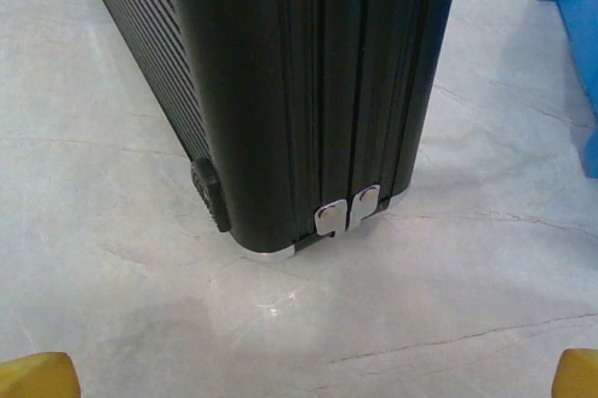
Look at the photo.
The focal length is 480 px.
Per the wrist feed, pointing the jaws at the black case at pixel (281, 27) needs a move up.
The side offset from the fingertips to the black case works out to 0.6 centimetres to the left.
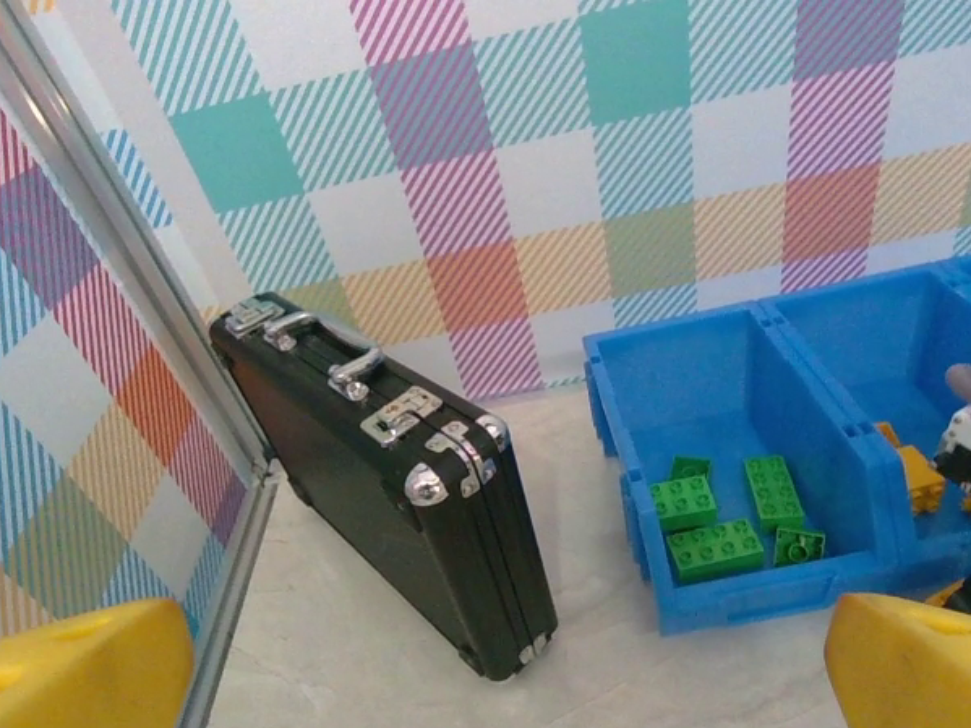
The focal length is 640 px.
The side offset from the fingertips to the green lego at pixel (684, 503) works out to 13.7 centimetres to the right.
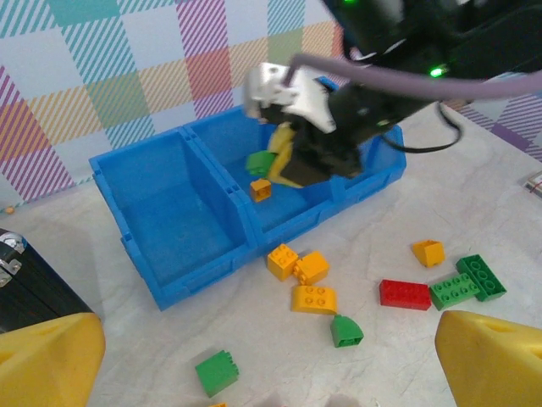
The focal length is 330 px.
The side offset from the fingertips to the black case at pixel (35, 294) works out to 21.9 centimetres to the left.
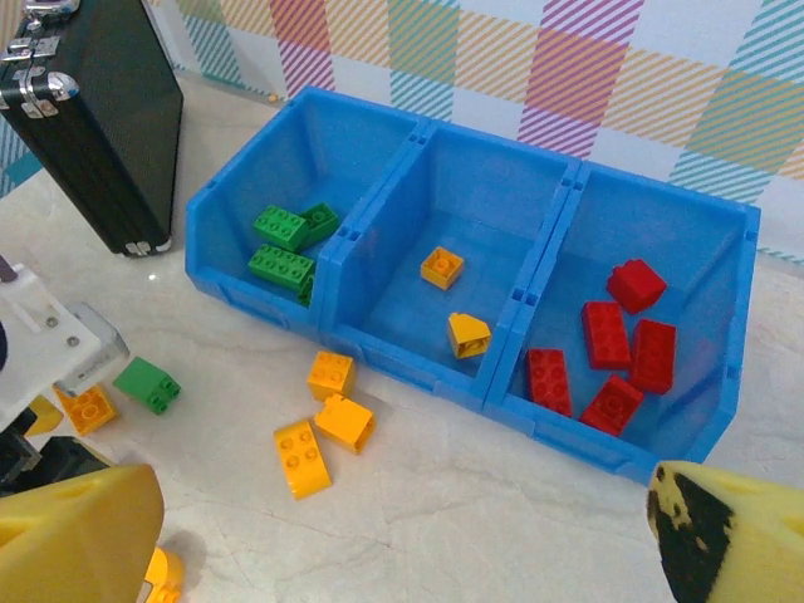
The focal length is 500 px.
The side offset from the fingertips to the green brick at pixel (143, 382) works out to 22.5 centimetres to the left.
